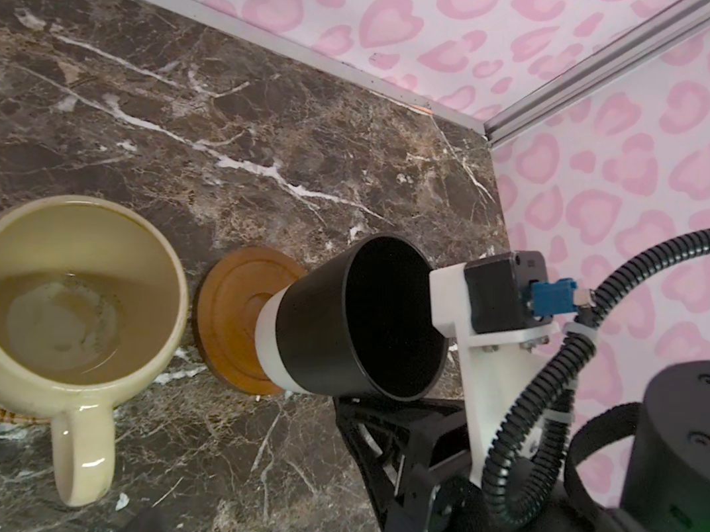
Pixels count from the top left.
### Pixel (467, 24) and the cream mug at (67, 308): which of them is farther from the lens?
Pixel (467, 24)

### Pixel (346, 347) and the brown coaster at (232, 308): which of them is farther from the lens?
The brown coaster at (232, 308)

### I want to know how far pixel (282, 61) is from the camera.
44.9 centimetres

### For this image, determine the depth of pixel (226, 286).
34.0 centimetres

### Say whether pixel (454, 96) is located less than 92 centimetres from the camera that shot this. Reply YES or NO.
YES

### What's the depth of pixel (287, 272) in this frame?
37.7 centimetres

